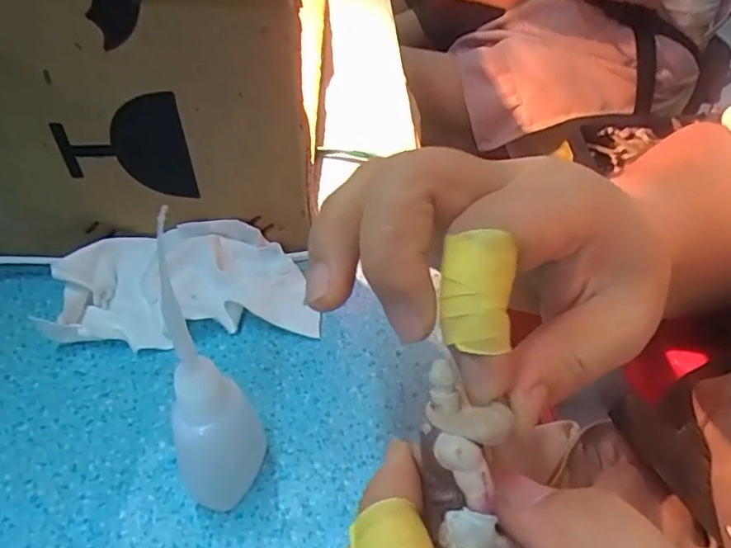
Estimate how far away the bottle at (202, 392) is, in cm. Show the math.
Edge pixels: (166, 205), (216, 511)
Actual span ≈ 10.2 cm
Apparent span = √((216 - 166)² + (511 - 205)²) = 310 px
Focal length ≈ 570 px
Depth = focal length × actual span / apparent span = 570 × 10.2 / 310 = 18.8 cm
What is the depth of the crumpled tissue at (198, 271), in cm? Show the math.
Edge pixels: (30, 318), (302, 298)
Actual span ≈ 13.5 cm
Apparent span = √((302 - 30)² + (318 - 298)²) = 273 px
Depth = focal length × actual span / apparent span = 570 × 13.5 / 273 = 28.2 cm
